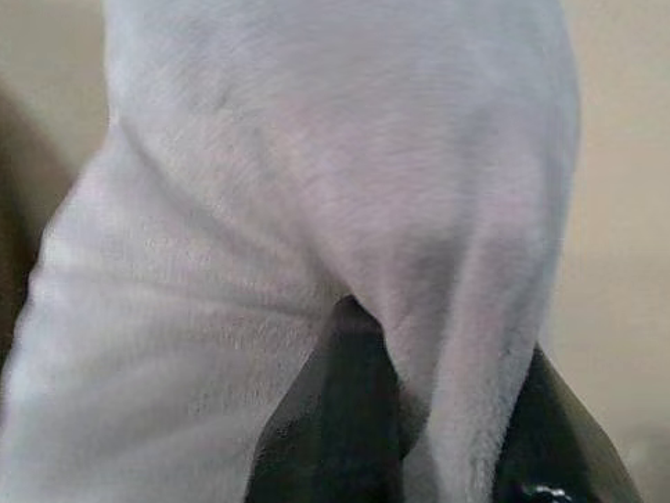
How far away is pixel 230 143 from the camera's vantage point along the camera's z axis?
0.096 metres

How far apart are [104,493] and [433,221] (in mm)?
74

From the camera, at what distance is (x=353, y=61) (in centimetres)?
8.1

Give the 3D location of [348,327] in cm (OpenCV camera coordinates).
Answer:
(0.2, 0.9, 7.0)

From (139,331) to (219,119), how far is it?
4.5 cm

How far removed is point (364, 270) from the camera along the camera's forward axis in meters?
0.071

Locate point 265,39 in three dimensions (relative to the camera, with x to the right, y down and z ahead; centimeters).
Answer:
(-1.0, -2.9, 7.9)

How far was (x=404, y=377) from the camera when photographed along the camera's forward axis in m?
0.066

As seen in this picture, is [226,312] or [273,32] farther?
[226,312]

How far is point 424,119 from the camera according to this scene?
0.075m

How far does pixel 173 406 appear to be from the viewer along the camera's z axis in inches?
4.04

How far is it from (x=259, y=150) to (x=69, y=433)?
0.212 ft

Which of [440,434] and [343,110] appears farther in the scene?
[343,110]

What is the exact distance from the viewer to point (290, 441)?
6.0 cm

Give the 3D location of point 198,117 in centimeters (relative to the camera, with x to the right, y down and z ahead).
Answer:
(-2.4, -2.4, 10.1)

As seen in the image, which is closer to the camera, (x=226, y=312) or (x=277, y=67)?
(x=277, y=67)

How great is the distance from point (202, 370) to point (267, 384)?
13 millimetres

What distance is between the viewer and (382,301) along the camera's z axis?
0.226ft

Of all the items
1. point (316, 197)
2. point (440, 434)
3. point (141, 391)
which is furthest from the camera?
point (141, 391)

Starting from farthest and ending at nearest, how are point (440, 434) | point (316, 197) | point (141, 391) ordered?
1. point (141, 391)
2. point (316, 197)
3. point (440, 434)

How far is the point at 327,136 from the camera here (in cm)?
8.1

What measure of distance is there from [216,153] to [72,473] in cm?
6.2
